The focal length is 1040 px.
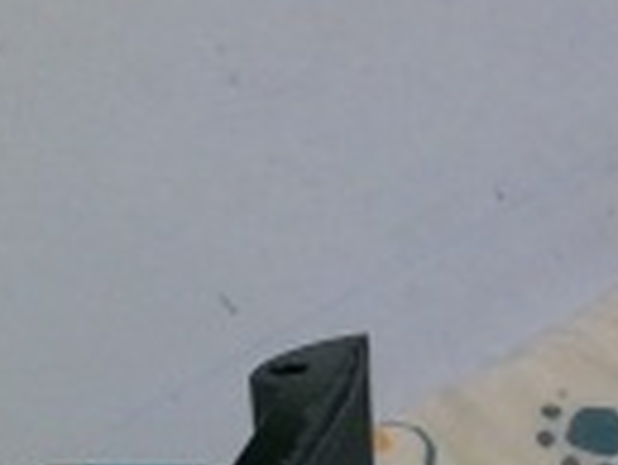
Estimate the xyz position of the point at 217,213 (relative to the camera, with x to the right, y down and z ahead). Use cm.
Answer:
(-1.8, -0.3, 22.8)

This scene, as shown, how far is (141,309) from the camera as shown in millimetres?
208

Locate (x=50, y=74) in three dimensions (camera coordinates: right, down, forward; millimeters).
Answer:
(-58, -35, 263)

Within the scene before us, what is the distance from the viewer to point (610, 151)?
0.242m

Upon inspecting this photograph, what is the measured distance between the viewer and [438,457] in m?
0.157

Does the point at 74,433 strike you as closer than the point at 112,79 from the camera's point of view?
Yes

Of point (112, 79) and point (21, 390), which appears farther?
point (112, 79)

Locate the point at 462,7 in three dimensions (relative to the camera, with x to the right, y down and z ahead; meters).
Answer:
(0.042, -0.060, 0.286)

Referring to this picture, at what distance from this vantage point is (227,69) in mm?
264

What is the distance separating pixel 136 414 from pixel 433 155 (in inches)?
3.64

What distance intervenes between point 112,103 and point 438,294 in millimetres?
92

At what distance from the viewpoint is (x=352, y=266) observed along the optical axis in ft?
0.709

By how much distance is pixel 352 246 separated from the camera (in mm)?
220

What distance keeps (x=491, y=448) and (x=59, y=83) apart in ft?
0.484

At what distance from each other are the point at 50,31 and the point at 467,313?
0.429 ft

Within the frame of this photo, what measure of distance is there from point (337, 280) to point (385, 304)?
0.012 metres

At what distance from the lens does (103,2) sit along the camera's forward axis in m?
0.284

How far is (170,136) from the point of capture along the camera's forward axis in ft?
0.806

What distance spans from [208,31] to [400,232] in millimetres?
84

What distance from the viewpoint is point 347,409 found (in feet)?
0.293

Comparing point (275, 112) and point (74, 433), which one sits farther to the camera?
point (275, 112)
